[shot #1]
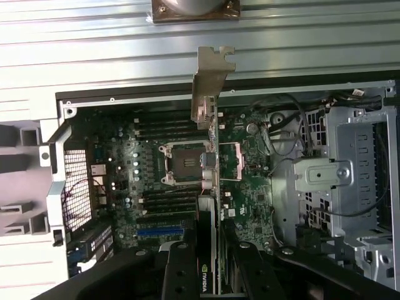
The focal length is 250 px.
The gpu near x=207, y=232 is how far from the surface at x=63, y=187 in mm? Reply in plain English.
approx 224 millimeters
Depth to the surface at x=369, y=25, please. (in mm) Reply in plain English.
455 millimeters, roughly.
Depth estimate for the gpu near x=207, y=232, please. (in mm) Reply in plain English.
The depth is 138 millimeters.
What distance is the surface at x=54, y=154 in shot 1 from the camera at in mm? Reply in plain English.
297 millimeters, roughly.
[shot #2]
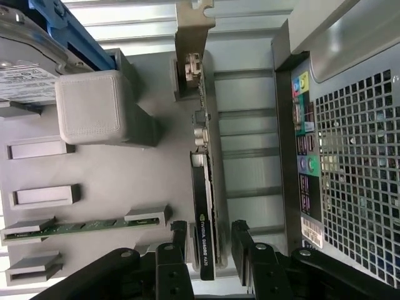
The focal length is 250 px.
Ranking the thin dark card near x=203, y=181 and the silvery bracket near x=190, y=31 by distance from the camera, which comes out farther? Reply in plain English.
The farther one is the thin dark card.
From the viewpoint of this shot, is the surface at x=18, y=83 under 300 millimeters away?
Yes
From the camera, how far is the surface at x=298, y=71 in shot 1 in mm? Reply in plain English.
Around 452 millimeters.
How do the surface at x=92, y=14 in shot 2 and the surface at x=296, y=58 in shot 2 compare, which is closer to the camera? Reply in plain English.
It's the surface at x=296, y=58 in shot 2.
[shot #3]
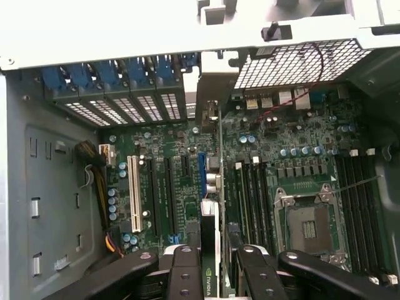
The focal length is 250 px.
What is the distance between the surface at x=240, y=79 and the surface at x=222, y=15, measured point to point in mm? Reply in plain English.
My estimate is 112 millimeters.
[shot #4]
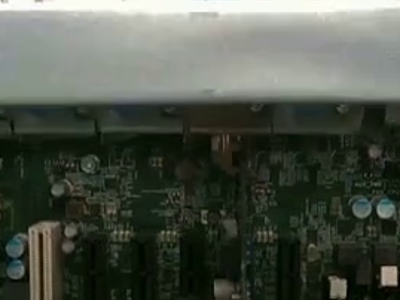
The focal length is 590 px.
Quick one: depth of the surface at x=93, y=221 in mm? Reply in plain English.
The surface at x=93, y=221 sits about 251 millimeters away.
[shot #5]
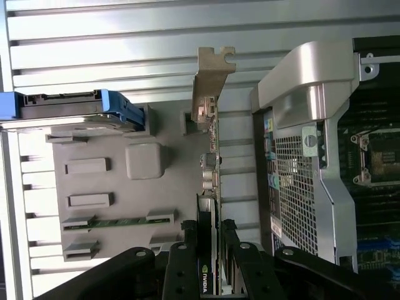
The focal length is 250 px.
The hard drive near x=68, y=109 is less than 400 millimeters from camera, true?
Yes
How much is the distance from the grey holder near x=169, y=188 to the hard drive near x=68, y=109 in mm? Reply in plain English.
Roughly 183 millimeters.
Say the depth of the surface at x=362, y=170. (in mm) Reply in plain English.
Its depth is about 326 millimeters.
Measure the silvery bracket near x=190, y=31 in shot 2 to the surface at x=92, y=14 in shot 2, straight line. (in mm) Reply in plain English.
About 173 millimeters.
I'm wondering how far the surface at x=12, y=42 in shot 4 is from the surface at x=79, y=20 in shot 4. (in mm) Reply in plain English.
~12 millimeters
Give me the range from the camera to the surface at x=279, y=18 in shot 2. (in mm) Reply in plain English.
I'd say 246 millimeters.
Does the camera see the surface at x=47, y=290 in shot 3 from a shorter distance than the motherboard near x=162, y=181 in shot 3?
Yes
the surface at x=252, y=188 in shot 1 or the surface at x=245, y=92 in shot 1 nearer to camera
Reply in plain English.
The surface at x=245, y=92 in shot 1 is closest.
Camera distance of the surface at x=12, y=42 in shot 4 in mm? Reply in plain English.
About 99 millimeters from the camera.
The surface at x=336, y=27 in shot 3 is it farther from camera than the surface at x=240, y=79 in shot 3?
No
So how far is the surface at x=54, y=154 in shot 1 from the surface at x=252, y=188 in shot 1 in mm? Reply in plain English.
That's roughly 310 millimeters.
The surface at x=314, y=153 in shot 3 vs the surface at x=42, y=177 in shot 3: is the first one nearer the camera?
No
